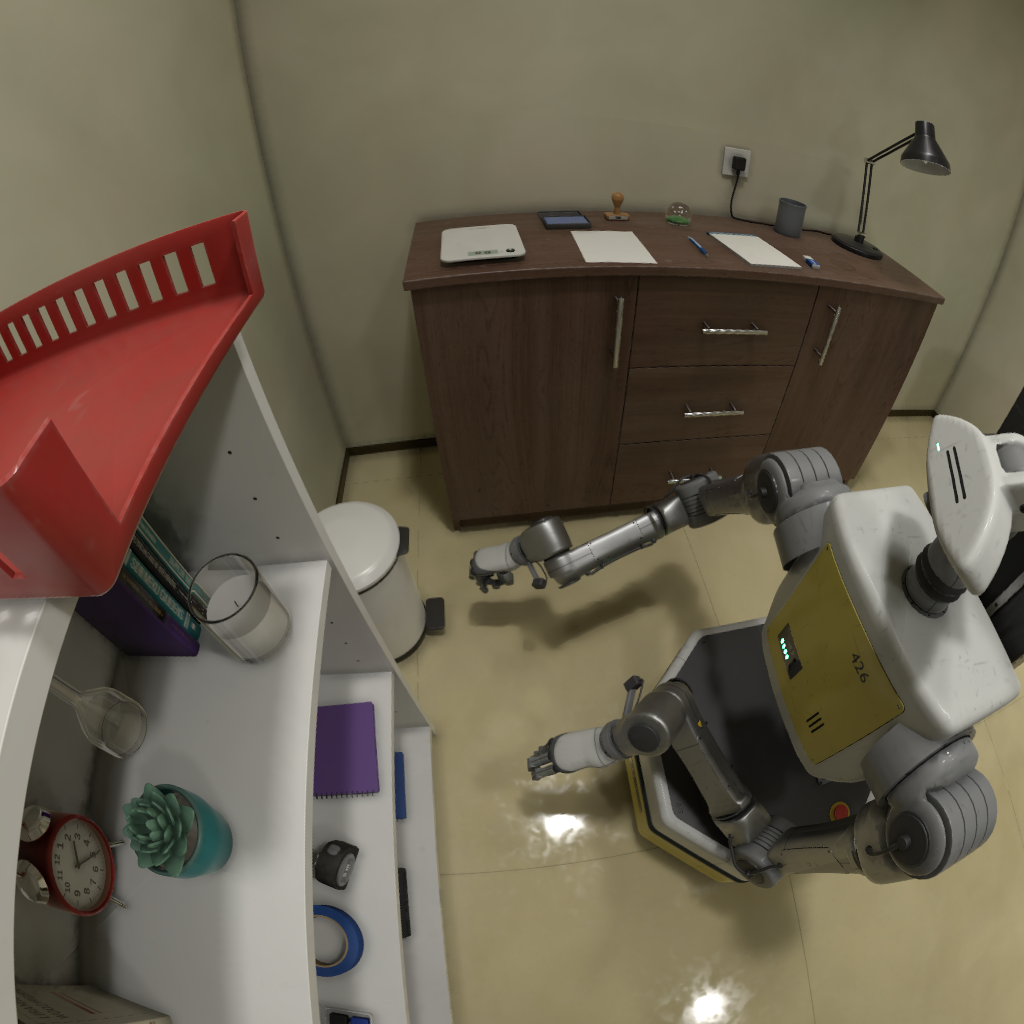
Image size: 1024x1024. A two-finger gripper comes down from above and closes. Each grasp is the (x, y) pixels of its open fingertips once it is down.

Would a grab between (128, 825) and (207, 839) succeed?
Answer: Yes

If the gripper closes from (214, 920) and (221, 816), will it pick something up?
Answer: No

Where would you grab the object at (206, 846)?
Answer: [[169, 881], [175, 778]]

